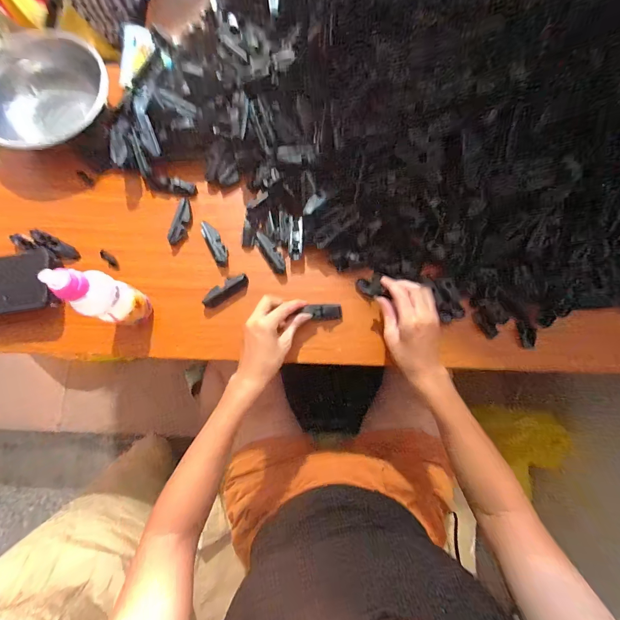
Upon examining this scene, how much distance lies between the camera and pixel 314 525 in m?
0.506

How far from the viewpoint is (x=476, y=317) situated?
44.6 centimetres

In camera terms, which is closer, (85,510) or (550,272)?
(550,272)

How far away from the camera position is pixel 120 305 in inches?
15.38

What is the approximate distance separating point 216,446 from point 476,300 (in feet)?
1.294

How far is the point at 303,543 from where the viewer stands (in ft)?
1.621

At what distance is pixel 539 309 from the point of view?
0.432 metres

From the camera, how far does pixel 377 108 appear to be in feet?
1.327

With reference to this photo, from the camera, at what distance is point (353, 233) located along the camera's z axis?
447 mm

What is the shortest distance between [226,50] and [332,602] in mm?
829

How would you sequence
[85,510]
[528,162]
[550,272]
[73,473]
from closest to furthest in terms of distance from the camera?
1. [528,162]
2. [550,272]
3. [85,510]
4. [73,473]

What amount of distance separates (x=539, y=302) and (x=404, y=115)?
31.2cm

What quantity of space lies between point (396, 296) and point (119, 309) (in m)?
0.348

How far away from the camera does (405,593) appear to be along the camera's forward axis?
443mm

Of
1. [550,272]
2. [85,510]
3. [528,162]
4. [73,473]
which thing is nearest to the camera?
[528,162]

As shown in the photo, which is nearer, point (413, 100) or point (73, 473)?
point (413, 100)

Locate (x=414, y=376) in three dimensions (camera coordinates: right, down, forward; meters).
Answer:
(0.129, 0.081, 0.387)

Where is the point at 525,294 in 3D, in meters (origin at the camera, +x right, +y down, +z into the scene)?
(0.299, -0.022, 0.432)

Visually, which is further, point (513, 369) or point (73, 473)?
point (73, 473)

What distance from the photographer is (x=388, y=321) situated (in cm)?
40.9

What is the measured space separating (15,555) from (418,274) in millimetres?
786

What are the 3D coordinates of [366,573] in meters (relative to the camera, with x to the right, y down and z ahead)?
(0.083, 0.392, 0.467)

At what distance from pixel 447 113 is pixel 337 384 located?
526 mm
